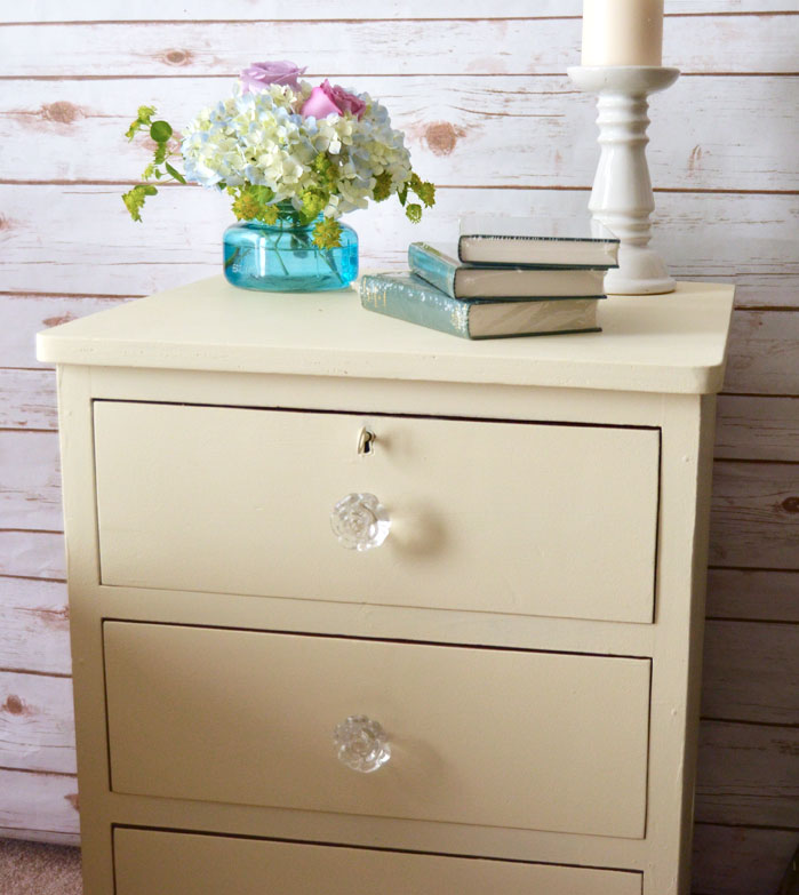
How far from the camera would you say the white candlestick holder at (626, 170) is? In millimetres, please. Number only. 1410
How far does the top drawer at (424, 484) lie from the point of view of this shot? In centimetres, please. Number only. 118.5
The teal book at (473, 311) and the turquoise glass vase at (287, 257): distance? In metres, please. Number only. 0.261
